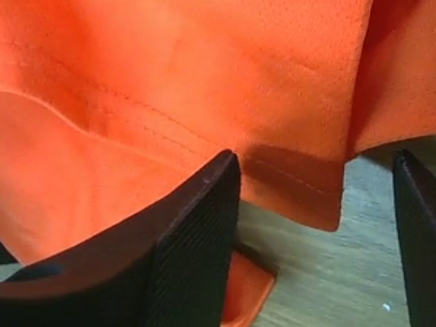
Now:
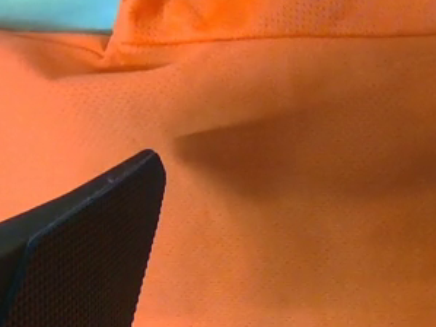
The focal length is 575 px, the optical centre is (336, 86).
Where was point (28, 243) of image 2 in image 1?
on the gripper
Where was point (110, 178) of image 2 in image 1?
on the gripper
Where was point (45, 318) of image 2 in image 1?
on the gripper
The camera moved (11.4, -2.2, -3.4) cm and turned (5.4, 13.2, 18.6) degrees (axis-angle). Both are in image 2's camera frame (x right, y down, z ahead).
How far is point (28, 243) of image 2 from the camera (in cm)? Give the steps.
Same point in image 1: it moves with the camera, so can't triangulate
Depth by eye ≈ 8.8 cm
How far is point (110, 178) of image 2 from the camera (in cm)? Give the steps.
Same point in image 1: it moves with the camera, so can't triangulate
Depth by eye ≈ 12.3 cm
